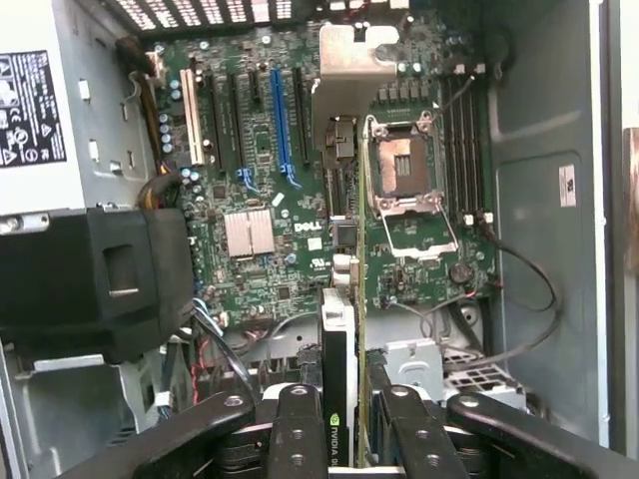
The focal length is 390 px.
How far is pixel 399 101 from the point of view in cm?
38.4

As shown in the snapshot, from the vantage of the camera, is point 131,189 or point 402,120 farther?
point 402,120

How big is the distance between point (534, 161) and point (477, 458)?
0.998 feet

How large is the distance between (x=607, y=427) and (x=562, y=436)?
261 millimetres

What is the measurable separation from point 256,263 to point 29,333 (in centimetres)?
19.3

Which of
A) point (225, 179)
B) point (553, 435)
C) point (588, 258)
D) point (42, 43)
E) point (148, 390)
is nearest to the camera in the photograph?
point (553, 435)

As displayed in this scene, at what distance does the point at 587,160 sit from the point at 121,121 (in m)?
0.35

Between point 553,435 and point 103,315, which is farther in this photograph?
point 103,315

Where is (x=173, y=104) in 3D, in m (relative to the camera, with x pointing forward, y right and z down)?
(0.366, -0.136, -0.131)

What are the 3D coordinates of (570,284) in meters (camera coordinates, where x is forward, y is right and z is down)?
(0.301, 0.195, 0.031)

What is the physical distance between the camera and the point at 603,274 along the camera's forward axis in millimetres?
260

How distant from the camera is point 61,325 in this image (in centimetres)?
24.2

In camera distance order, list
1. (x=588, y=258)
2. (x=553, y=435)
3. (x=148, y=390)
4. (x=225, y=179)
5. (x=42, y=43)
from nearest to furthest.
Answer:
(x=553, y=435), (x=42, y=43), (x=588, y=258), (x=148, y=390), (x=225, y=179)

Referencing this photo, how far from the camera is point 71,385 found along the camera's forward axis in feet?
1.01

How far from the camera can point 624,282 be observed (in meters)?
0.26

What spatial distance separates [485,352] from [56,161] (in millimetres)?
431

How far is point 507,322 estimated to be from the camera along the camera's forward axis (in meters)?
0.40

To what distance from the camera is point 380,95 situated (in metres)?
0.38

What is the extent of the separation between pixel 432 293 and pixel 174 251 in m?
0.26

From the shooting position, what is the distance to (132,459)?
7.6 cm

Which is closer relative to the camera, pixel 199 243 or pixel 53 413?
pixel 53 413

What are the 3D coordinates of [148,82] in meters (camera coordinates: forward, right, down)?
(0.350, -0.153, -0.146)

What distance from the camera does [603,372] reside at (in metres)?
0.27
